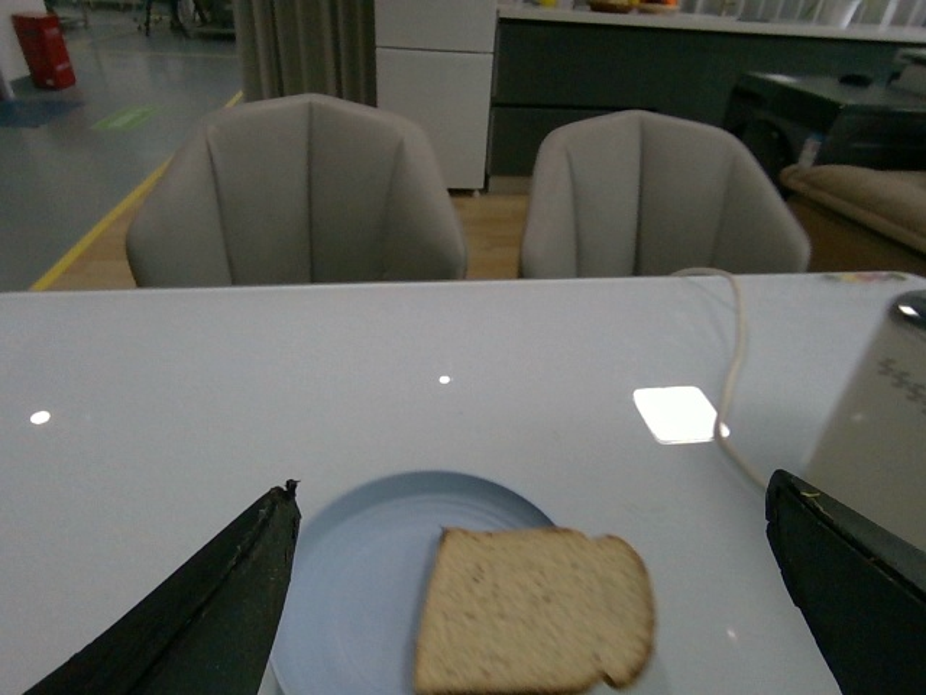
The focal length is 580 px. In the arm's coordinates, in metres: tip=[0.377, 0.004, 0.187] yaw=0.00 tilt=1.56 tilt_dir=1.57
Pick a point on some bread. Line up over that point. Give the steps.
Bread: at (536, 608)
Where the gripper would land: below the picture
Offset right in the picture ≈ 0.058 m
Offset up in the picture ≈ 0.136 m
Picture right, in the arm's axes = (cos(yaw), sin(yaw)) = (cos(0.00), sin(0.00)) = (1.000, 0.000)
Picture up, in the arm's axes = (-sin(yaw), cos(yaw)) = (0.000, 1.000)
Move = offset right × picture right + offset up × picture up = 0.058 × (1.000, 0.000) + 0.136 × (0.000, 1.000) = (0.058, 0.136) m
New position = tip + move = (0.377, 0.004) + (0.058, 0.136) = (0.435, 0.140) m
Length of the move = √(0.058² + 0.136²) = 0.148 m
Lined up before moving (within 0.02 m)? 0.148 ≥ 0.02, so no
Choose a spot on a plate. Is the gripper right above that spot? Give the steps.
Plate: at (365, 553)
Where the gripper would land: below the picture
Offset right in the picture ≈ -0.049 m
Offset up in the picture ≈ 0.196 m
Picture right, in the arm's axes = (cos(yaw), sin(yaw)) = (cos(0.00), sin(0.00)) = (1.000, 0.000)
Picture up, in the arm's axes = (-sin(yaw), cos(yaw)) = (0.000, 1.000)
Move = offset right × picture right + offset up × picture up = -0.049 × (1.000, 0.000) + 0.196 × (0.000, 1.000) = (-0.049, 0.196) m
New position = tip + move = (0.377, 0.004) + (-0.049, 0.196) = (0.328, 0.200) m
Length of the move = √((-0.049)² + 0.196²) = 0.202 m
Lined up (within 0.02 m)? 0.202 ≥ 0.02, so no
